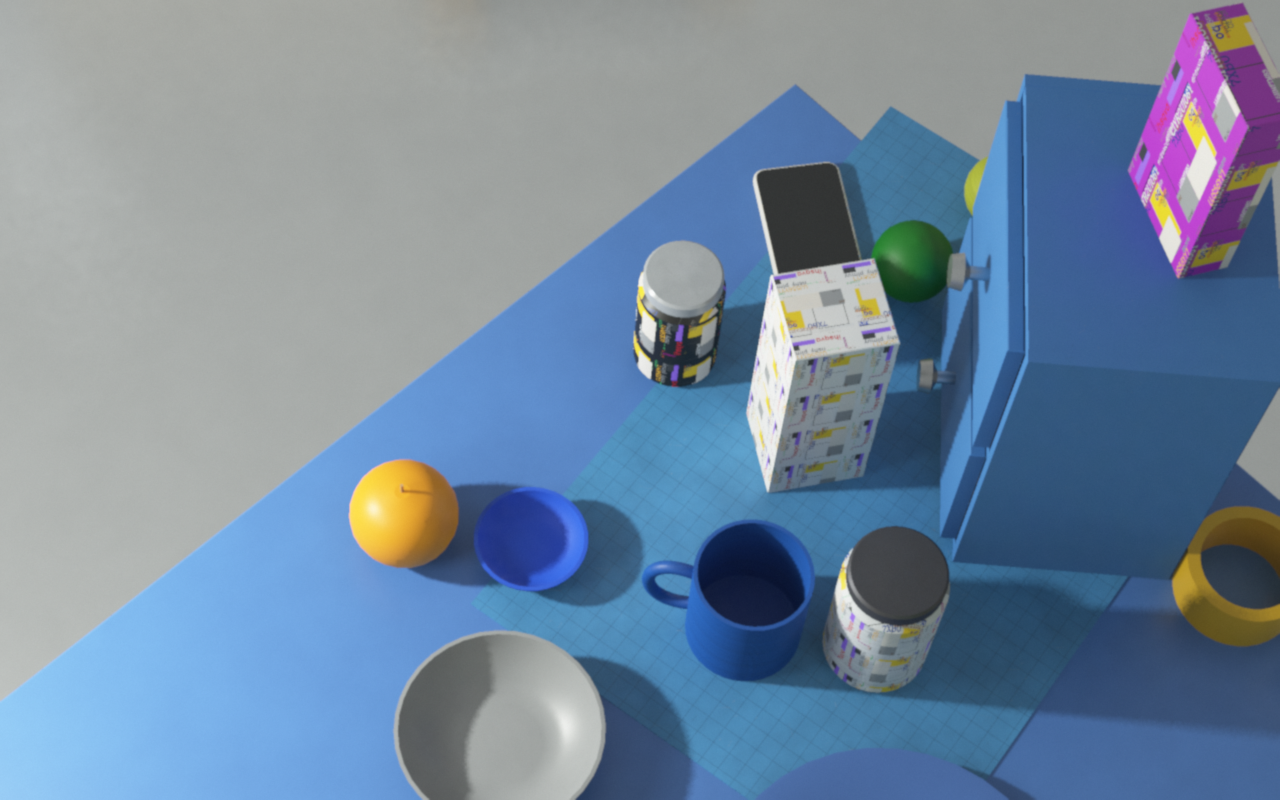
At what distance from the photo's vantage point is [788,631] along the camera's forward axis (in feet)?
5.77

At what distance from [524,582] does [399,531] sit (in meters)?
0.11

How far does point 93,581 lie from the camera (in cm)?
255.8

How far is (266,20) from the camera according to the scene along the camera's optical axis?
9.565 ft

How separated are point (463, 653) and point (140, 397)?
983 millimetres

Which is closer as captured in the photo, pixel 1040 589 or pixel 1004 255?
pixel 1004 255

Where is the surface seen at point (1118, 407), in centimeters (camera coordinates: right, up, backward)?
(32.4, -0.5, -164.6)

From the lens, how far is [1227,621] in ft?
5.98

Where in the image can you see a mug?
(745, 593)

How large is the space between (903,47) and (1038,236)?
1.33m

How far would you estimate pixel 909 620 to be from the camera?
170.7 centimetres

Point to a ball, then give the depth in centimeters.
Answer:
[912,260], 193.3 centimeters

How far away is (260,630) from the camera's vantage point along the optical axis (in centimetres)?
182.5

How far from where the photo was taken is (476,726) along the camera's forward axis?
1.79m

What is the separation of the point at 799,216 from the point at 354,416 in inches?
31.83

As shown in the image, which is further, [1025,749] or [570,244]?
[570,244]

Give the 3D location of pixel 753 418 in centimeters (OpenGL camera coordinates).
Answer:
(8.9, -1.4, -190.5)

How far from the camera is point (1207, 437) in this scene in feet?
5.49
